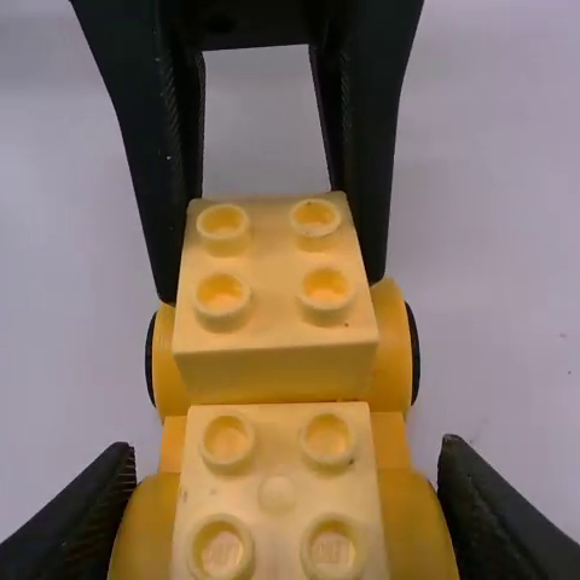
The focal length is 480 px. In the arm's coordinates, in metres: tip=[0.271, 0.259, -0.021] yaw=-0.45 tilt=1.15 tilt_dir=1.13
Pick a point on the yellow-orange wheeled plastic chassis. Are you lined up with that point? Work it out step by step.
Yellow-orange wheeled plastic chassis: pixel (393, 351)
Where the gripper would land if lowered vertically: (282, 469)
Error right in the image ~ 0.023 m
Error up in the image ~ 0.019 m
Image right, in the arm's axes = (cos(yaw), sin(yaw)) = (cos(-0.45), sin(-0.45)) = (0.900, -0.435)
Image up, in the arm's axes = (-sin(yaw), cos(yaw)) = (0.435, 0.900)
Move = error right * image right + error up * image up = 0.023 * (0.900, -0.435) + 0.019 * (0.435, 0.900) = (0.029, 0.007) m
Target = tip + move = (0.271, 0.259) + (0.029, 0.007) = (0.300, 0.266) m
Distance to move = sqrt(0.029**2 + 0.007**2) = 0.030 m
Lined up (within 0.02 m)? 0.030 >= 0.02, so no
